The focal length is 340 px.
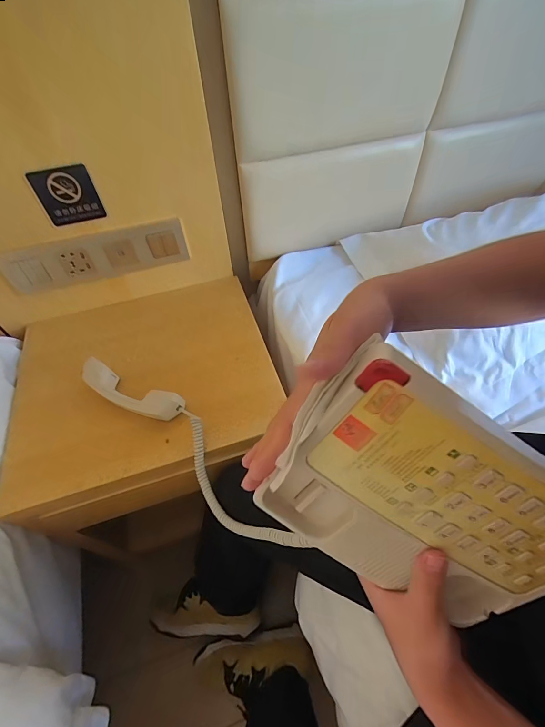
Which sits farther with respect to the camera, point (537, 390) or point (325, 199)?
point (325, 199)

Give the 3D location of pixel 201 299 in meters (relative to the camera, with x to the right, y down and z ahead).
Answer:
(-0.163, -0.148, 0.782)

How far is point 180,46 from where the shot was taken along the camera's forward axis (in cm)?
49.4

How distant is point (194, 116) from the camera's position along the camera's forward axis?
58.8 cm

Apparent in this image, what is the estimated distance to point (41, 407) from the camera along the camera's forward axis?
0.635 metres

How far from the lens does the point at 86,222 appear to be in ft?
2.078

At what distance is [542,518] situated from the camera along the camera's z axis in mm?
219

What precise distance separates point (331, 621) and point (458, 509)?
16.24 inches

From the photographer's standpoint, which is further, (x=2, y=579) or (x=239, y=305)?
(x=239, y=305)

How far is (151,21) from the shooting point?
1.548ft

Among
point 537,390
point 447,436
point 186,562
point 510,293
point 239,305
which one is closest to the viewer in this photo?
point 447,436

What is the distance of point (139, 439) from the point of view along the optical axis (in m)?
0.583

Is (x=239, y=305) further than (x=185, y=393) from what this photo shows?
Yes

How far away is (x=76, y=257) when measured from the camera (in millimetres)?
677

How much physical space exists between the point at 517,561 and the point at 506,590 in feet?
0.119

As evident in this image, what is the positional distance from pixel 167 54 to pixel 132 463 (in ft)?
2.073

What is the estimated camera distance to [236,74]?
574mm

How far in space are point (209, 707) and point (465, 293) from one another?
41.01 inches

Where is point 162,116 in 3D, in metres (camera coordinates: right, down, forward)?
(-0.192, -0.430, 0.591)

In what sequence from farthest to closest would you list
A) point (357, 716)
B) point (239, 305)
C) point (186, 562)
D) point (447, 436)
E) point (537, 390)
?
point (186, 562) > point (239, 305) > point (537, 390) > point (357, 716) > point (447, 436)

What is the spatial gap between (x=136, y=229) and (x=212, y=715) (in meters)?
1.091

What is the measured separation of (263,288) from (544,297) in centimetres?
62.9

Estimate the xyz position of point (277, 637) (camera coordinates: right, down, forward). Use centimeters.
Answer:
(1.2, 64.2, 79.5)
